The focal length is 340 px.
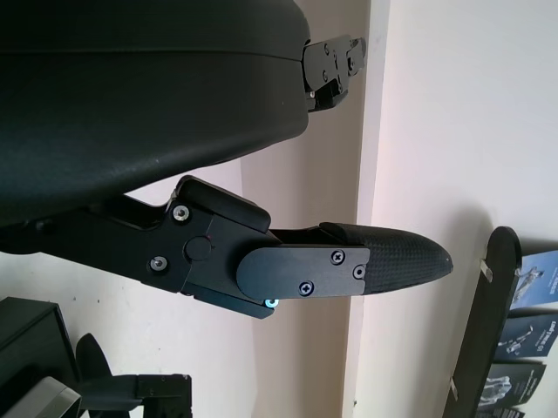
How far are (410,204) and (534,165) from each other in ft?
0.897

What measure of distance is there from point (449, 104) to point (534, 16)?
200mm

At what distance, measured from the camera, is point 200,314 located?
1.846 ft

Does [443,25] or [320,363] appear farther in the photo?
[320,363]

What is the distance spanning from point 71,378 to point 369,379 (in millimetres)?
1007

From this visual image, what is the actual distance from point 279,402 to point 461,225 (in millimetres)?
775

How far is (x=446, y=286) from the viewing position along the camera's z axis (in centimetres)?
87.6

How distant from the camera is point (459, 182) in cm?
74.2

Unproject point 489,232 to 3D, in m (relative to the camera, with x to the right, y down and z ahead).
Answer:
(0.500, 0.063, 0.802)

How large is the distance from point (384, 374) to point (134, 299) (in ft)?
3.005

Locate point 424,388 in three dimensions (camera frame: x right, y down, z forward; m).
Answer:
(0.462, 0.579, 1.073)

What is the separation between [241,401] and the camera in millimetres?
853

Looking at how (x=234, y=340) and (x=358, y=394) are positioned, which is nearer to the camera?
(x=234, y=340)

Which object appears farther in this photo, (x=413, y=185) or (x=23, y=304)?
(x=413, y=185)

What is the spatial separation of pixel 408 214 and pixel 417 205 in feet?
0.089

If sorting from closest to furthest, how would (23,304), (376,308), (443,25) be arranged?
(23,304), (443,25), (376,308)

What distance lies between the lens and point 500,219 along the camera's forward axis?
0.785 metres

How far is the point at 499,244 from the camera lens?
2.524ft

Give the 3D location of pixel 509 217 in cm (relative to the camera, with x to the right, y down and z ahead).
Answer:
(53.6, 2.6, 78.5)

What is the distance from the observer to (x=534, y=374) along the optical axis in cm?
117.0

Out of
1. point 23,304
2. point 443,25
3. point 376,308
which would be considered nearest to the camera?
point 23,304

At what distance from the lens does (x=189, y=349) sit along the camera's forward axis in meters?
0.516

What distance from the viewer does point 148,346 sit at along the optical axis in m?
0.395
